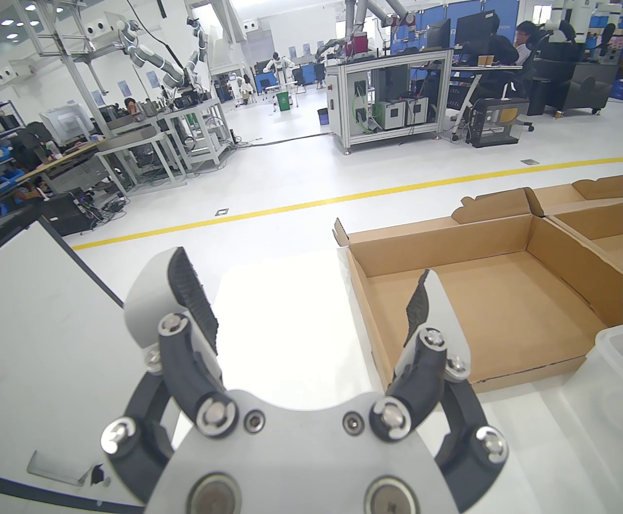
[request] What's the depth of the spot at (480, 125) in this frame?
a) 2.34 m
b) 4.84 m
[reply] a
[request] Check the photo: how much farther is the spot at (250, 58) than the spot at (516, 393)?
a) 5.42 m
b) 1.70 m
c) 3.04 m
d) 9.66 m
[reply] a
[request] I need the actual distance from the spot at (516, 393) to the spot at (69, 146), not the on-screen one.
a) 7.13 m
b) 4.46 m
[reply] b
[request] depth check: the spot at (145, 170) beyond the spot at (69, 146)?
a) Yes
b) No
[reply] a
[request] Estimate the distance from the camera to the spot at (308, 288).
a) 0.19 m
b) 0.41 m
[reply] b
